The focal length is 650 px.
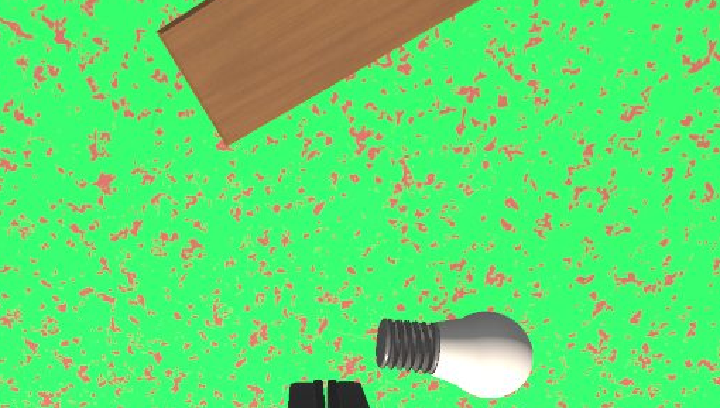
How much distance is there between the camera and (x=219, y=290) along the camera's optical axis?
0.583 ft

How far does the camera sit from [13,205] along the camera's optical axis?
16.3 centimetres

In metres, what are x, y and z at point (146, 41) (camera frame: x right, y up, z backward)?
(-0.052, 0.039, -0.155)

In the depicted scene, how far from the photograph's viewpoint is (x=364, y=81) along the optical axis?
165mm

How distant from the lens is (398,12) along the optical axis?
137 mm

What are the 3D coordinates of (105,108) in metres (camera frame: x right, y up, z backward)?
(-0.064, 0.024, -0.159)

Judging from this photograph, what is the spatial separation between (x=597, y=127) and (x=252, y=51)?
0.299 feet

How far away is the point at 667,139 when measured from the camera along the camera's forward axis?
7.03 inches

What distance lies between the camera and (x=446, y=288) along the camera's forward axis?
0.185 metres

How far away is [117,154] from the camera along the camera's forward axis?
0.163 metres

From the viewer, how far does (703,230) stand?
18.8cm
